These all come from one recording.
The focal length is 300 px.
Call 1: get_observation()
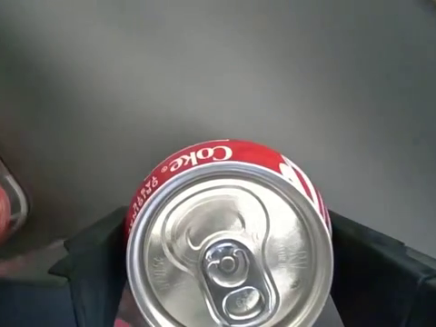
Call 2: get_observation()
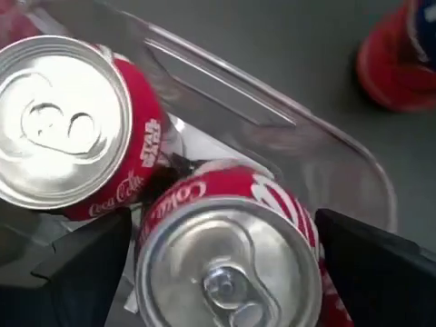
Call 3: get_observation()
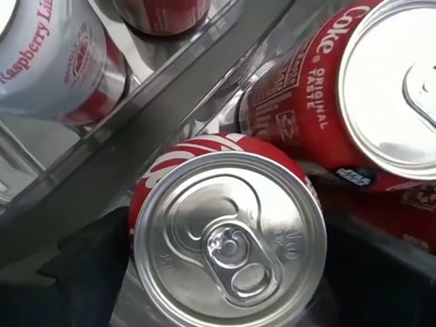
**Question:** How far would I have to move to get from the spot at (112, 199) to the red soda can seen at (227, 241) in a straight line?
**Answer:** 0.143 meters

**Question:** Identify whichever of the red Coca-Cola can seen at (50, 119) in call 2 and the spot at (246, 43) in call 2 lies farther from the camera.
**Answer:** The spot at (246, 43) in call 2

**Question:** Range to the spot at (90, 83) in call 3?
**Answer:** 0.125 meters

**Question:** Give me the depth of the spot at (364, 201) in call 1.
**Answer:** 0.239 meters

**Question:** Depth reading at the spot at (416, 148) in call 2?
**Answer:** 0.224 meters

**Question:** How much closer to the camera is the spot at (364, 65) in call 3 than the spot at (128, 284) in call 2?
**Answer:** 0.126 meters

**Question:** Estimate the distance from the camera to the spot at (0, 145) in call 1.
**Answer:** 0.229 meters

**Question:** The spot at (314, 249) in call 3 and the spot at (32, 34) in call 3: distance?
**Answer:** 0.101 meters

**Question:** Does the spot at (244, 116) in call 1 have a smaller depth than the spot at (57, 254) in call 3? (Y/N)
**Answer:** N

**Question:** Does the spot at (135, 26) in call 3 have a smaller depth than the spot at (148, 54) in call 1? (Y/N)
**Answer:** Y

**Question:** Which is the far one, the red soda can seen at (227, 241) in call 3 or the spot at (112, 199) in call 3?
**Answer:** The spot at (112, 199) in call 3

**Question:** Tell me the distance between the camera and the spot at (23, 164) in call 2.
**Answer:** 0.088 meters

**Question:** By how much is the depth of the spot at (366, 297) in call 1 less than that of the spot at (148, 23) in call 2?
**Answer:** 0.141 meters

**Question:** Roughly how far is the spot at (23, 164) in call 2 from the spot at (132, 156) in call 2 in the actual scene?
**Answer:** 0.034 meters

